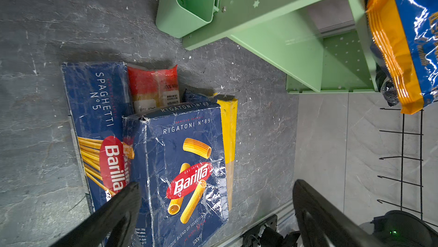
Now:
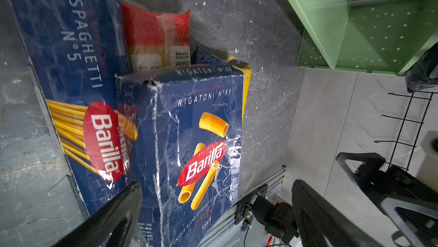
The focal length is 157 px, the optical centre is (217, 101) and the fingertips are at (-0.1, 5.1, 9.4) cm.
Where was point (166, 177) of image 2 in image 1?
[156, 189]
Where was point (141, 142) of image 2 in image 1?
[136, 160]
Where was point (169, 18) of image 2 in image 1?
[161, 73]
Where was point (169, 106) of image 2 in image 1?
[156, 134]
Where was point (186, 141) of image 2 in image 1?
[172, 161]
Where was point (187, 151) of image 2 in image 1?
[173, 169]
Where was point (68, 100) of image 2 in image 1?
[91, 136]
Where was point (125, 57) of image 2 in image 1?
[130, 103]
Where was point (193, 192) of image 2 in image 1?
[182, 206]
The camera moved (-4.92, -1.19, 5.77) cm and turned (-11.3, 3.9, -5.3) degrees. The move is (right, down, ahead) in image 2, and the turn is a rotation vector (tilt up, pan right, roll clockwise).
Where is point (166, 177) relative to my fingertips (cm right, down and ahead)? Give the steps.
Match in image 1: (156, 189)
Lens distortion: small, but non-square pixels can throw off triangulation
Depth by eye: about 14.5 cm
Right of the camera: about -4.8 cm
Down from the camera: about 6.6 cm
Offset = (right, down, depth) - fingertips = (-4.8, 6.6, 14.5) - (-0.1, 5.1, 9.4) = (-4.7, 1.5, 5.1) cm
Between the fingers? no
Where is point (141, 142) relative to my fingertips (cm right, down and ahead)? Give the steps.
Match in image 1: (136, 160)
Lens distortion: small, but non-square pixels can throw off triangulation
Depth by eye: about 12.4 cm
Right of the camera: about -6.1 cm
Down from the camera: about 3.0 cm
Offset = (right, down, depth) - fingertips = (-6.1, 3.0, 12.4) - (-0.1, 5.1, 9.4) = (-6.0, -2.1, 3.0) cm
Between the fingers? no
